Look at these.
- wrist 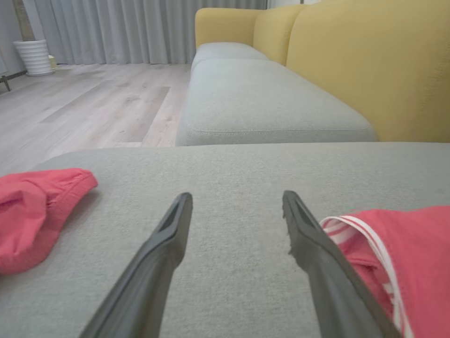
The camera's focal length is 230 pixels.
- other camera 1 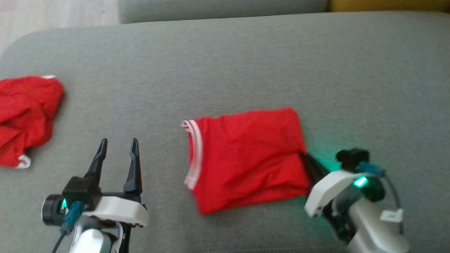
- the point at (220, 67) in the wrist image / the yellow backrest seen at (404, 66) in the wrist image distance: 2.6 ft
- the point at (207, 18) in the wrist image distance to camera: 8.1 ft
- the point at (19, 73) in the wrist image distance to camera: 8.8 ft
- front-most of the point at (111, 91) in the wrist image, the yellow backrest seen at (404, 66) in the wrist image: The yellow backrest seen at (404, 66) in the wrist image
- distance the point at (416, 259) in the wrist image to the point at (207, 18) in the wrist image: 9.4 ft
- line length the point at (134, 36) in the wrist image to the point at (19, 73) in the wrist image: 4.8 ft
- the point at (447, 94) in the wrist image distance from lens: 1.7 ft
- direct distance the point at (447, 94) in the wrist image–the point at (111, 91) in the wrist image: 7.6 ft
